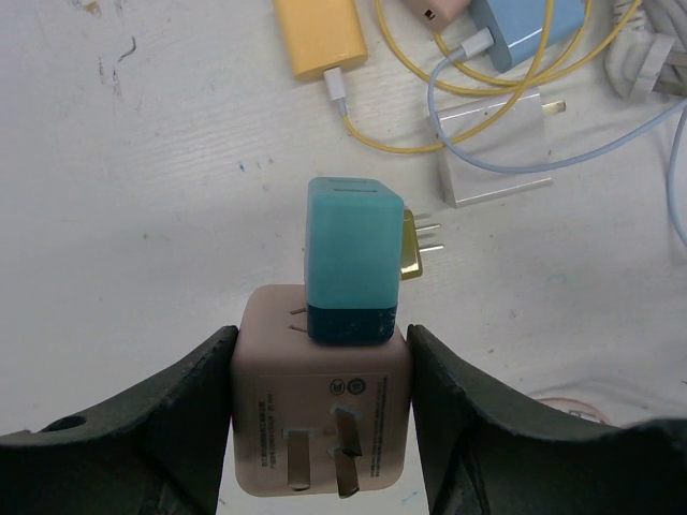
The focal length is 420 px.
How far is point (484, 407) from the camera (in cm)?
7.7
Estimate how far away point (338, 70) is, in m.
0.227
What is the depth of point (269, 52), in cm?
24.0
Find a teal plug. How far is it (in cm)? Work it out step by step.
Location: (354, 227)
Opposite edges: (305, 260), (399, 263)
Size in pixels = sqrt((399 - 305)^2 + (263 - 260)^2) = 94 px
Actual size ≈ 2.6 cm
Distance from the camera = focal length * actual size / size in pixels = 420 * 2.6 / 94 = 11.6 cm
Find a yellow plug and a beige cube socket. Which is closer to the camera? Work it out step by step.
Yellow plug: at (323, 31), depth ≈ 21.3 cm
Beige cube socket: at (320, 412), depth ≈ 12.3 cm
Comparison: 12.3 < 21.3
Closer: beige cube socket
